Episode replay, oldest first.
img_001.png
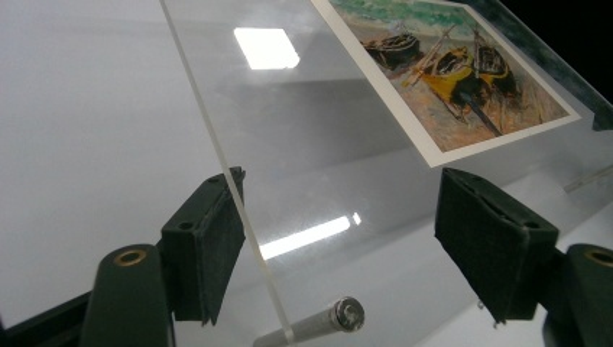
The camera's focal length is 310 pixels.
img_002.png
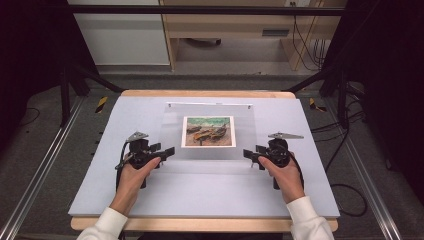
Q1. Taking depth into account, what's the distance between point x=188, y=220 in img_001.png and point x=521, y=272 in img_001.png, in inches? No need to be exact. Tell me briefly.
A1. Approximately 3 inches.

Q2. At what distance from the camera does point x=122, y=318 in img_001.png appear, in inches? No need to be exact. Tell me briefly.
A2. 2 inches, roughly.

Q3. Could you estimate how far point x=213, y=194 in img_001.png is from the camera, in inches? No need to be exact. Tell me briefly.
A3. 3 inches.

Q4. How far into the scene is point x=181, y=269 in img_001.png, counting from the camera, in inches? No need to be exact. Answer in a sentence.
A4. Point x=181, y=269 in img_001.png sits about 3 inches away.

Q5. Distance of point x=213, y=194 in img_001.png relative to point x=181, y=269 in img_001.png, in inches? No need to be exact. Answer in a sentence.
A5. I get 1 inch.

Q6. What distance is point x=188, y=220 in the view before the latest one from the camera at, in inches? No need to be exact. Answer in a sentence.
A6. That's 3 inches.

